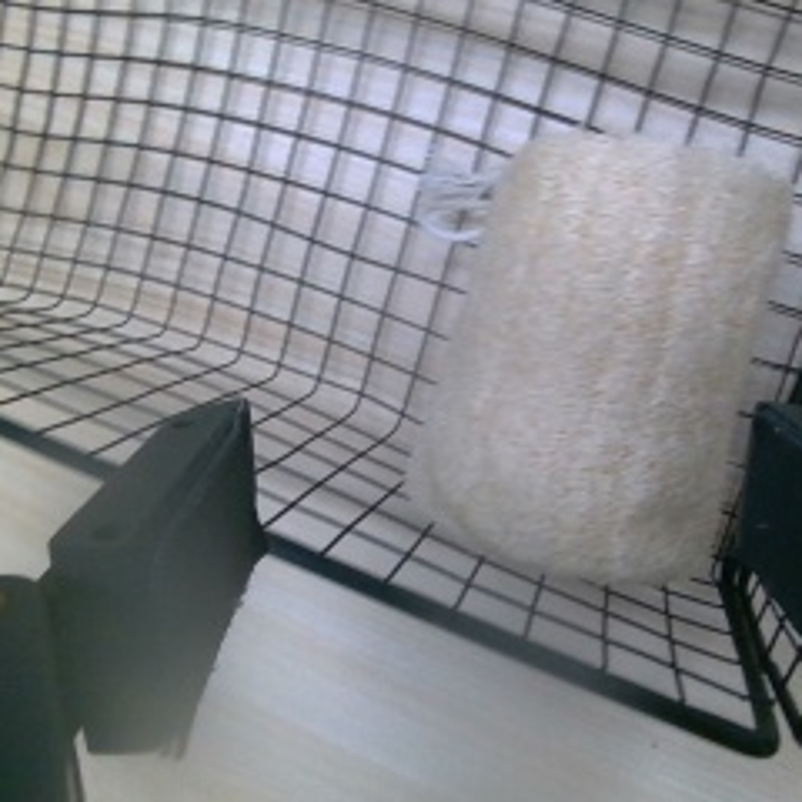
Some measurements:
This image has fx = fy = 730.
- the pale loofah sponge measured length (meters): 0.08
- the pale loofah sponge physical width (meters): 0.05
